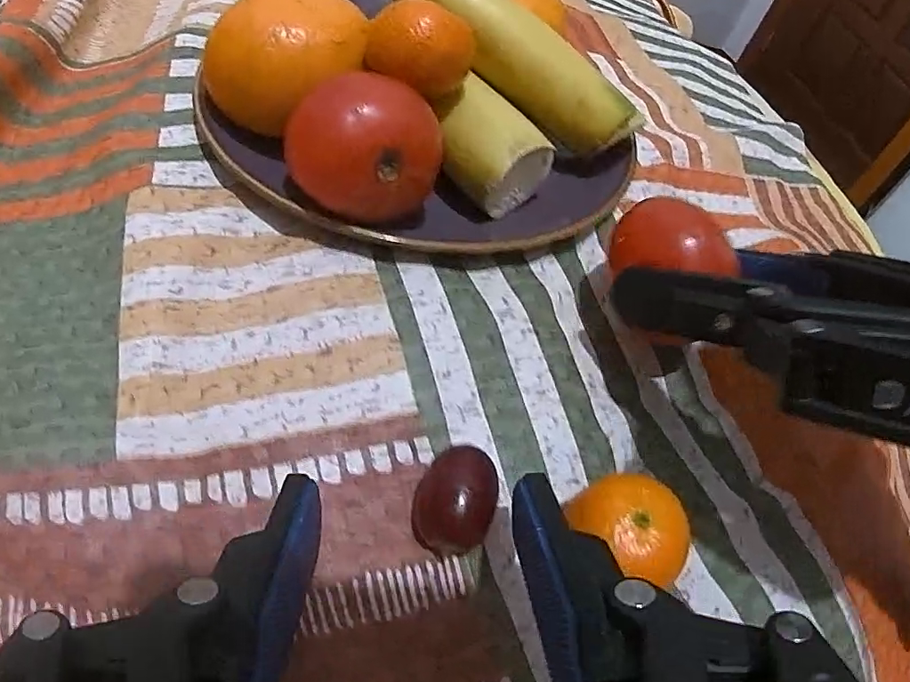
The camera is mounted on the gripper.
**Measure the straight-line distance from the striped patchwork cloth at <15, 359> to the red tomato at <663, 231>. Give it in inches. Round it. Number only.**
8

